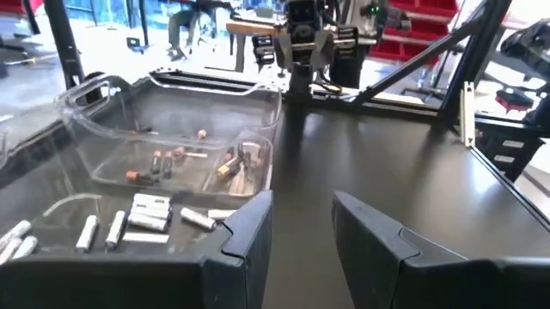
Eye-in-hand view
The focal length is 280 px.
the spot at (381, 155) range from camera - 486 millimeters
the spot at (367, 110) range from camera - 651 millimeters
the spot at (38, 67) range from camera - 2864 millimeters
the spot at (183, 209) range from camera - 320 millimeters
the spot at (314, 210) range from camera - 351 millimeters
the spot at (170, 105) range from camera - 583 millimeters
